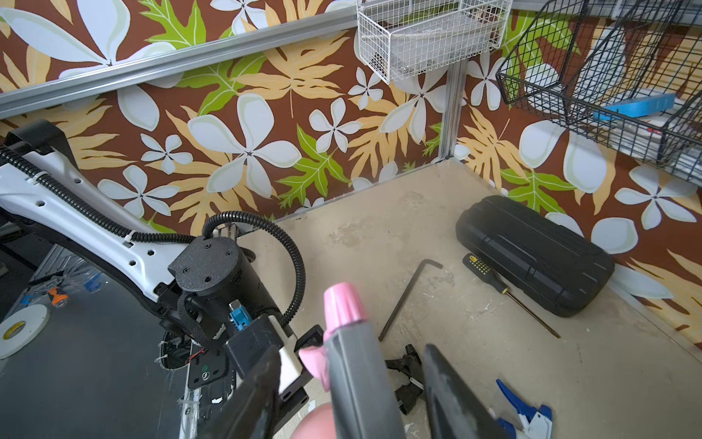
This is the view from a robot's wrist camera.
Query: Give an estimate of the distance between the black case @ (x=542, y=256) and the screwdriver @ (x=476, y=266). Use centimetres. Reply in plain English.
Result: Straight line: 11.0 cm.
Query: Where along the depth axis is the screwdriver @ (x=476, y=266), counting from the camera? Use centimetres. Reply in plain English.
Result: Somewhere near 50.6 cm.
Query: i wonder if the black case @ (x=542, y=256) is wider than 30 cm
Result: No
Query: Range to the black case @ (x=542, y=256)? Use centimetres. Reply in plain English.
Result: Somewhere near 44.7 cm.
